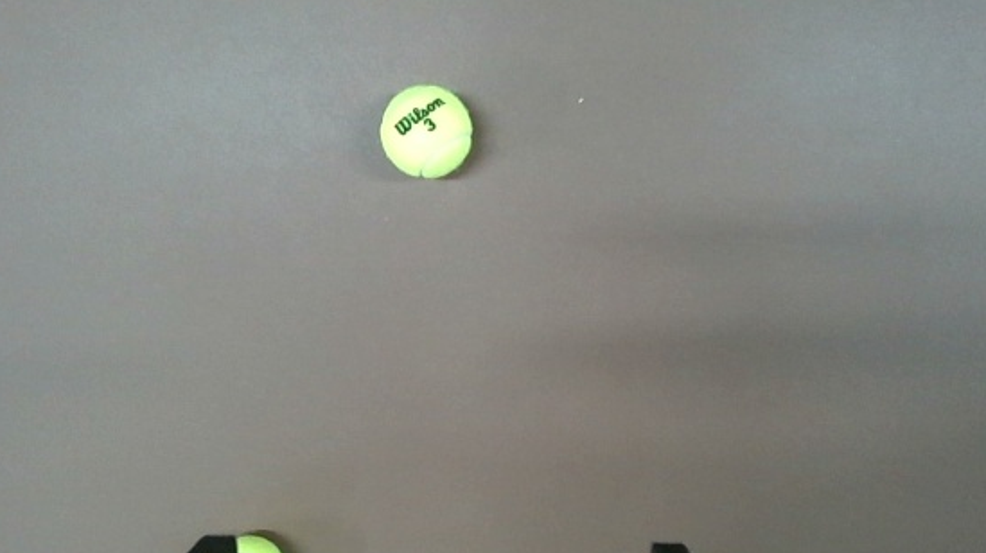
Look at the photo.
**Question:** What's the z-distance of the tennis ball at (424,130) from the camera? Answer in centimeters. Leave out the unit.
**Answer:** 49.9

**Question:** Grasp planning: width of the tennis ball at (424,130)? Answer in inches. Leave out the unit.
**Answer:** 2.6

